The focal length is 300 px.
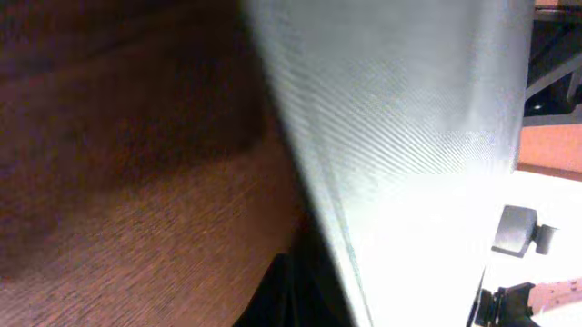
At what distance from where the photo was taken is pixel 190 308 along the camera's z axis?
0.387 feet

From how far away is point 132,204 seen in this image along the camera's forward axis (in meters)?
0.093

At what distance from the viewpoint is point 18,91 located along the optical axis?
0.223ft

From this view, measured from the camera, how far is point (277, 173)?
144 millimetres

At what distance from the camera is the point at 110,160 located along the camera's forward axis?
86 millimetres

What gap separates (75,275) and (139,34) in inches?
2.84

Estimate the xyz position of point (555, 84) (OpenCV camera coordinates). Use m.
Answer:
(0.182, -0.055, 0.203)

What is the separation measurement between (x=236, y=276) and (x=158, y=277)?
0.039 meters

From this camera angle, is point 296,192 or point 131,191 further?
point 296,192

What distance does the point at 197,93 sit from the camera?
0.340 feet

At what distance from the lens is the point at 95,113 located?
8.0cm

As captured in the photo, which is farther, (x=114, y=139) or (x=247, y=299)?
(x=247, y=299)

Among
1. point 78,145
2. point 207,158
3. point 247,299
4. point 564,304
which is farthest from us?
point 564,304

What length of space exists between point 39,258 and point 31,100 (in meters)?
0.041

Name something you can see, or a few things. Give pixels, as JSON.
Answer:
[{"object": "lid", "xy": [410, 118]}]

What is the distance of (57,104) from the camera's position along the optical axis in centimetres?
7.4

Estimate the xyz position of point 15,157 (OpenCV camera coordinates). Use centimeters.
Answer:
(-6.6, -0.2, 7.0)

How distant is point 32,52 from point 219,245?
0.286ft
